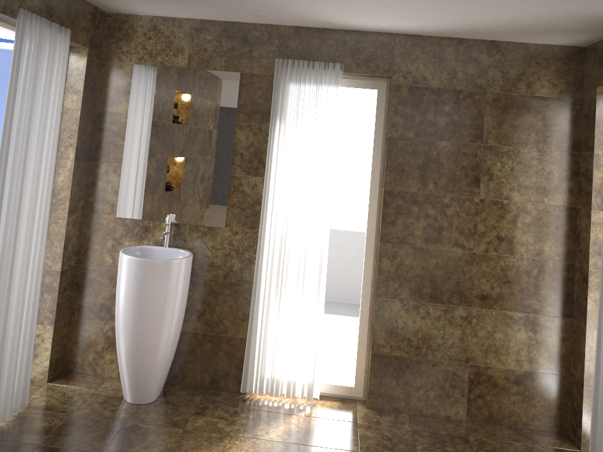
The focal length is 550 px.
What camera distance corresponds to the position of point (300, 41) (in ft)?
12.0

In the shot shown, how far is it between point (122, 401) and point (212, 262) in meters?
0.97

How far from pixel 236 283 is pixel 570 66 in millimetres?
2679

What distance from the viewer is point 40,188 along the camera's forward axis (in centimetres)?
329

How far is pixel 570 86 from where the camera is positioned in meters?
3.57

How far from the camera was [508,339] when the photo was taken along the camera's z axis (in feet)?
12.6

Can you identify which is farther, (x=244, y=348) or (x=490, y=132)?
(x=244, y=348)

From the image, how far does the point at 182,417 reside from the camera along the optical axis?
11.9 feet

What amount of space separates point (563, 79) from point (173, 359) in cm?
323

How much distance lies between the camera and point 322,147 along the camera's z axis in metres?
3.72

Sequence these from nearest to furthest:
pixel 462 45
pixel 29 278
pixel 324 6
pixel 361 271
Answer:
pixel 324 6 < pixel 29 278 < pixel 462 45 < pixel 361 271

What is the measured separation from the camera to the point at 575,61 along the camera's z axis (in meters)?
3.54

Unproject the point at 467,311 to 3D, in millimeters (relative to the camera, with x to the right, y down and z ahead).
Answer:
(1090, 544, 3823)

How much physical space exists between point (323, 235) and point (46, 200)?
173cm

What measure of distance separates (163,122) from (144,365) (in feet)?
5.05

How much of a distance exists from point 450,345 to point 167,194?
213 centimetres

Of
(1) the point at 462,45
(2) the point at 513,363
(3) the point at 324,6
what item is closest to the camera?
(3) the point at 324,6

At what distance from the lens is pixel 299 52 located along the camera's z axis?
3.68m

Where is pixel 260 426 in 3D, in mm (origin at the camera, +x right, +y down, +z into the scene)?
(-242, 1149, 3617)

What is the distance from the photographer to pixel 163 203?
12.7 ft

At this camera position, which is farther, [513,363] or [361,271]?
[361,271]

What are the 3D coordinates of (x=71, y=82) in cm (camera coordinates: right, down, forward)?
(-155, -96, 363)

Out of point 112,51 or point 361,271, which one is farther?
point 361,271
